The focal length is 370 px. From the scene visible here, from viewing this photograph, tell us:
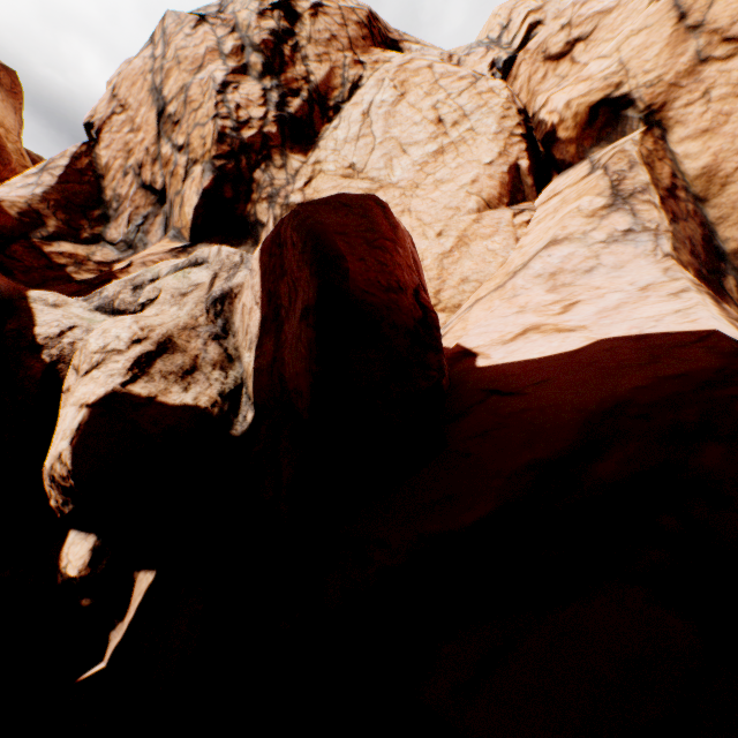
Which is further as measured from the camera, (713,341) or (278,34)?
(278,34)

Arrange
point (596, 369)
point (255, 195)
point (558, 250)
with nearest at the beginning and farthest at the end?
point (596, 369) < point (558, 250) < point (255, 195)

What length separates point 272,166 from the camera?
1653 centimetres

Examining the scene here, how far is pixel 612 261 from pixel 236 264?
877 cm

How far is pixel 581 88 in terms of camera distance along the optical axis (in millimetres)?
13852

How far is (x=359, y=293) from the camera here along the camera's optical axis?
12.3 ft

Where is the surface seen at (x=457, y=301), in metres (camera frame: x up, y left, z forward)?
(2.09, -2.73, 11.41)

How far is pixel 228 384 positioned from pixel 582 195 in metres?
11.0

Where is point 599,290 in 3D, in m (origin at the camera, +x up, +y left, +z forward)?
(1.64, -4.78, 7.67)

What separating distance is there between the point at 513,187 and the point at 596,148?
9.87 ft

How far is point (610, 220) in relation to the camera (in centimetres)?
972

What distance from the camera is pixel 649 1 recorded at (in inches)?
555

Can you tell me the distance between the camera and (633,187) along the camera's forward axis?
10203mm

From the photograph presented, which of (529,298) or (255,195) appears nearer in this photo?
(529,298)

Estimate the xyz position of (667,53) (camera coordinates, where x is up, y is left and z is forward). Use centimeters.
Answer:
(1032, -976, 1208)

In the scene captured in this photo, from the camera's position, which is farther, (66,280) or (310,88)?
(310,88)

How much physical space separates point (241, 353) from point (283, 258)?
7.31 ft

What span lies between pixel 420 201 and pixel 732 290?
33.2 ft

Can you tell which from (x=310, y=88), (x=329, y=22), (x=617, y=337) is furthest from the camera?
(x=329, y=22)

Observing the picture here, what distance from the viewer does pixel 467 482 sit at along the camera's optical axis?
382 centimetres

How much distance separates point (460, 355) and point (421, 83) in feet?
58.7

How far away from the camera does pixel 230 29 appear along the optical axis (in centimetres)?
1847

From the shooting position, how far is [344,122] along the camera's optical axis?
18.0m
